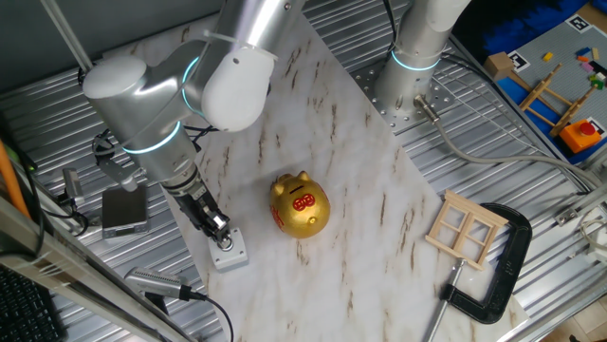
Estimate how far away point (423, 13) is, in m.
0.934
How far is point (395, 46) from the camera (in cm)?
106.8
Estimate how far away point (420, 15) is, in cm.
94.5
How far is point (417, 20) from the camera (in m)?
0.960
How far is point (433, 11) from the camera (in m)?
0.905
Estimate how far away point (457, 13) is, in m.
0.939
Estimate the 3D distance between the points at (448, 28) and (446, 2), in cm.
10.3
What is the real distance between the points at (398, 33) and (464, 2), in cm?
16.9
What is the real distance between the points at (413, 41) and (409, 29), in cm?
2.9
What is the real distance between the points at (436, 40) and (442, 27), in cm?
4.0
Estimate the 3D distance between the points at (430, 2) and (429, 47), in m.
0.139
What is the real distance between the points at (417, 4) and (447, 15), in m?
0.066
